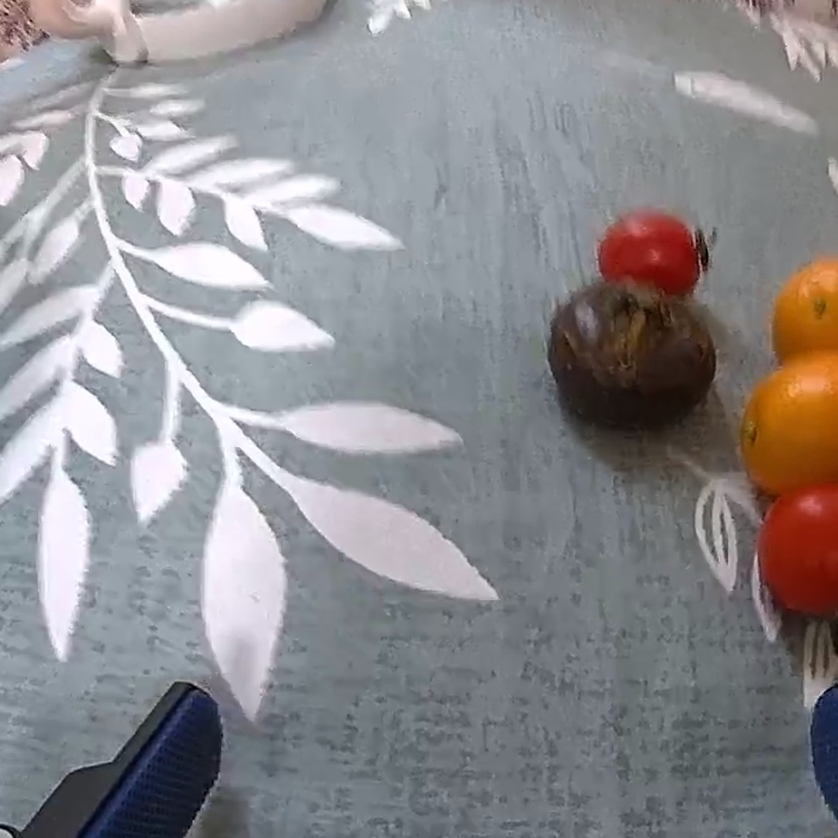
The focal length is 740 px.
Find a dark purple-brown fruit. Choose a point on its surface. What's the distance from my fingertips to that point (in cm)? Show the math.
Where the fingertips would meet: pixel (509, 677), depth ≈ 13.1 cm
Dark purple-brown fruit: pixel (634, 356), depth ≈ 16.3 cm
Forward = object depth - fingertip depth = 16.3 - 13.1 = 3.2 cm
Right of the fingertips ≈ 2.8 cm
Down from the fingertips ≈ -6.4 cm
Straight-line distance = sqrt(forward^2 + right^2 + down^2) = sqrt(3.2^2 + 2.8^2 + (-6.4)^2) = 7.7 cm
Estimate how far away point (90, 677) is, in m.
0.122
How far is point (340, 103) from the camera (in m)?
0.280
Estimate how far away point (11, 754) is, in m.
0.108
